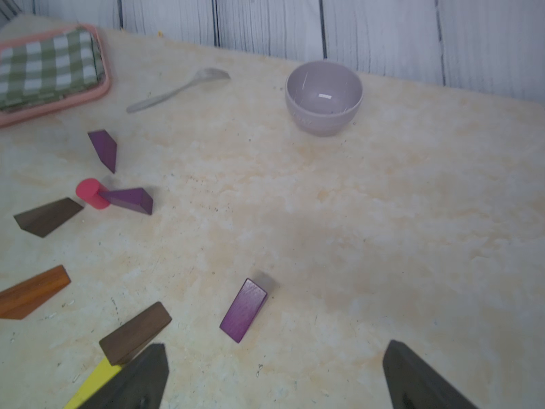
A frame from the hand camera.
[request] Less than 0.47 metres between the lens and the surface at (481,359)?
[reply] yes
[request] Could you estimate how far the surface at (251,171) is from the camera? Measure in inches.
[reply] 13.7 inches
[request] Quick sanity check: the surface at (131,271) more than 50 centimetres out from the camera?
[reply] no
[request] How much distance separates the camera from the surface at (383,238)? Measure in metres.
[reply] 0.297 metres
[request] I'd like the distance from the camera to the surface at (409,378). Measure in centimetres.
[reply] 7.1 centimetres
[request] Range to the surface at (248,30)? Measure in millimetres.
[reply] 477 millimetres
